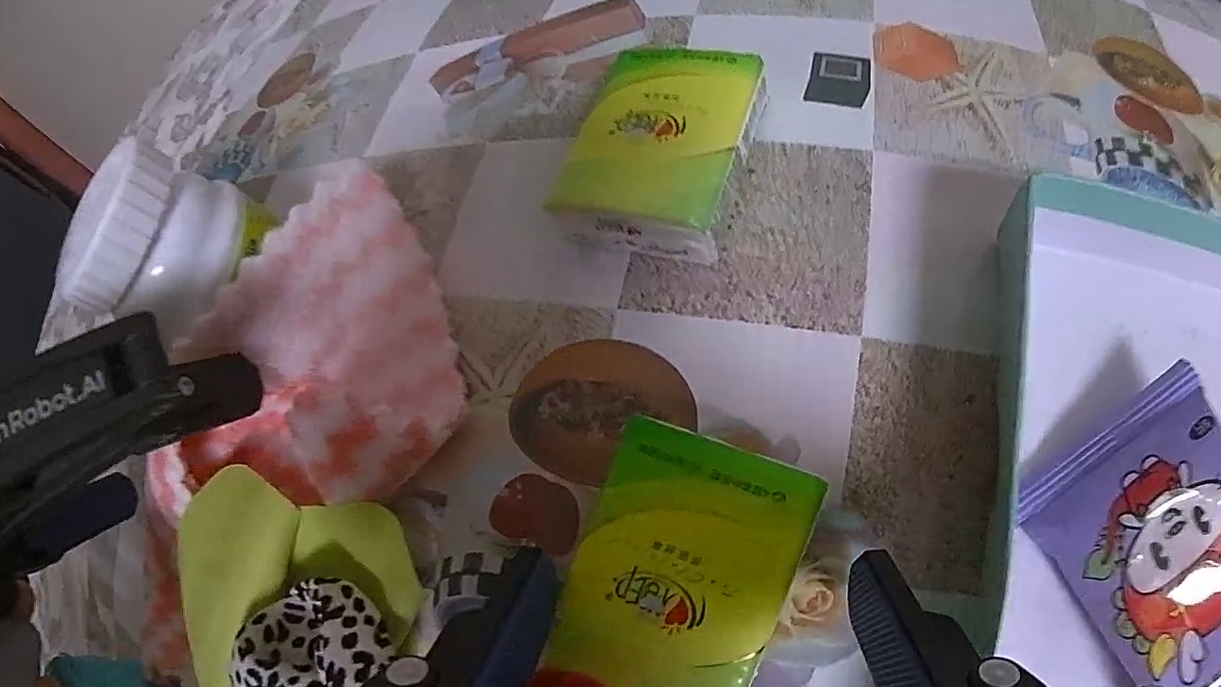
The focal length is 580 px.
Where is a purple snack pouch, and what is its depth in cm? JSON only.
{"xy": [1176, 571], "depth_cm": 9.6}
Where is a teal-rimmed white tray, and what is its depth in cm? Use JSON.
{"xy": [1015, 267], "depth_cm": 12.2}
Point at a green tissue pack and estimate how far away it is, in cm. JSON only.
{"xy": [695, 578], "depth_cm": 11.8}
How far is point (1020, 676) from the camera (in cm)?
7.0
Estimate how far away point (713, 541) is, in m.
0.119
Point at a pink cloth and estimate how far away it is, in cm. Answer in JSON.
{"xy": [345, 343], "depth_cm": 16.0}
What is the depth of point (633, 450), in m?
0.129
